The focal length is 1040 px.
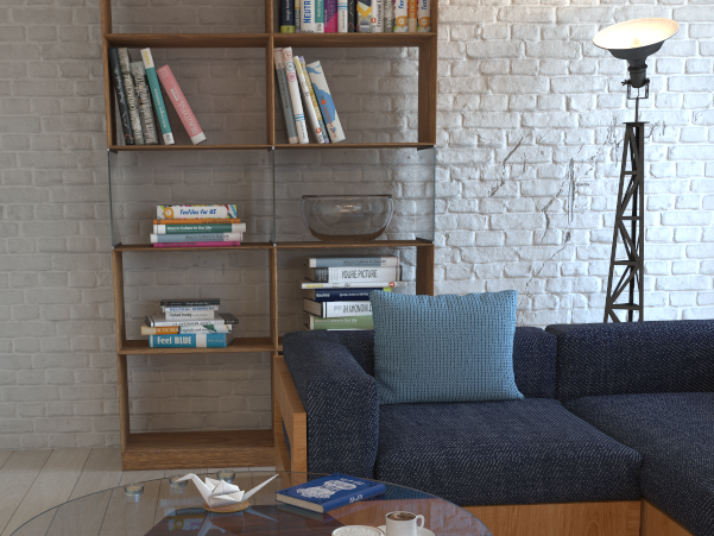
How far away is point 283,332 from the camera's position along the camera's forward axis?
4.70 metres

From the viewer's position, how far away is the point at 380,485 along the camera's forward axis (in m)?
2.55

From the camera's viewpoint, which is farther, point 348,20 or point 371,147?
point 371,147

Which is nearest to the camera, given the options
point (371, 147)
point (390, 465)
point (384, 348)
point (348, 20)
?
point (390, 465)

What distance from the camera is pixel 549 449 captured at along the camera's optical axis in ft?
10.1

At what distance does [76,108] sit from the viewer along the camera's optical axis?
14.8ft

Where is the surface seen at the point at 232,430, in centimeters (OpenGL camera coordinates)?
(-56, -74, -462)

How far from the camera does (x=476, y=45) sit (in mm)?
4725

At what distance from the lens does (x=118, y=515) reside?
93.1 inches

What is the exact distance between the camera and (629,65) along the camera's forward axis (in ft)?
15.8

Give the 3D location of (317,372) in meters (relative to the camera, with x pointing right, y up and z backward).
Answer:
(-0.11, -0.30, -3.00)

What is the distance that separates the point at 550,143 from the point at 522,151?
13 centimetres

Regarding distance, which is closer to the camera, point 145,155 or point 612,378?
point 612,378

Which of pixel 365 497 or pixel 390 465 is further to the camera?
pixel 390 465

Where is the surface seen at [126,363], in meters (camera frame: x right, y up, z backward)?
(-1.02, -0.42, -4.52)

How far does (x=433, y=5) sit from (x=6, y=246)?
2070 mm

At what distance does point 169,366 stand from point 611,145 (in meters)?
2.22

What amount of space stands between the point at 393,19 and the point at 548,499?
7.07 feet

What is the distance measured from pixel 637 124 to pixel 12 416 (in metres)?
2.98

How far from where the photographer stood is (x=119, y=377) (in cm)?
422

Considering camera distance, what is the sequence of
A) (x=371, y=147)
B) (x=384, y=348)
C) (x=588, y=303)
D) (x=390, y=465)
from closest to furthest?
(x=390, y=465)
(x=384, y=348)
(x=371, y=147)
(x=588, y=303)

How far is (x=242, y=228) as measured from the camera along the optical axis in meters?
4.31

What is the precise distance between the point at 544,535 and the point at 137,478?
5.96 feet
